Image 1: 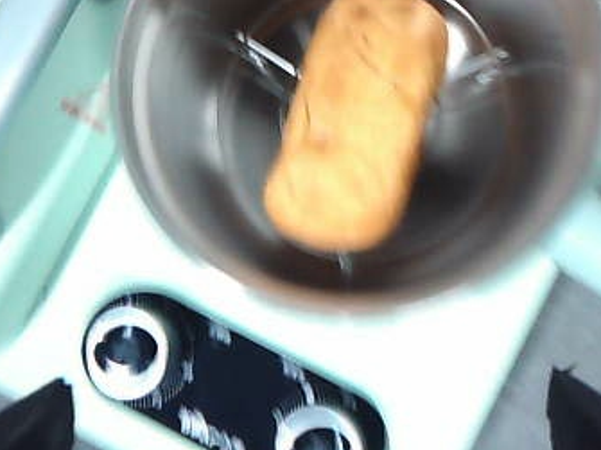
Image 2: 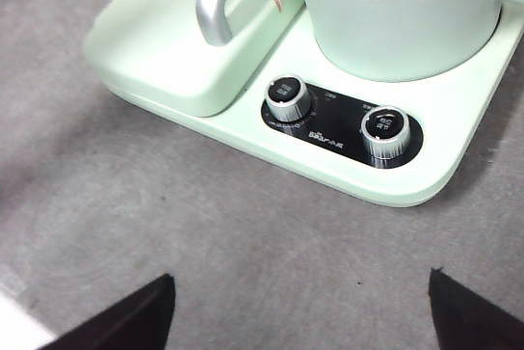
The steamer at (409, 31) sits 9.1 inches from the gripper's fingertips.
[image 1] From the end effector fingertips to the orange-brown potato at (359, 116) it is 5.5 inches.
